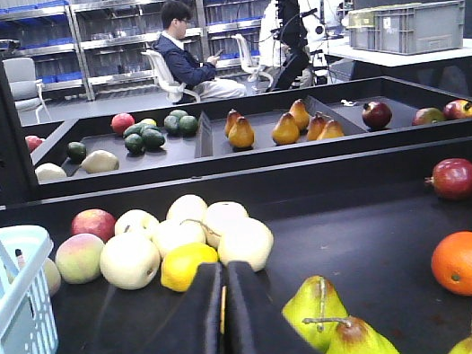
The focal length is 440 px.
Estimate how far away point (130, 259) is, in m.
0.634
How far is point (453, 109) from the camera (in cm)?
113.1
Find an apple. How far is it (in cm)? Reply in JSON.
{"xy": [77, 255], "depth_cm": 67.7}
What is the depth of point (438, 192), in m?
0.802
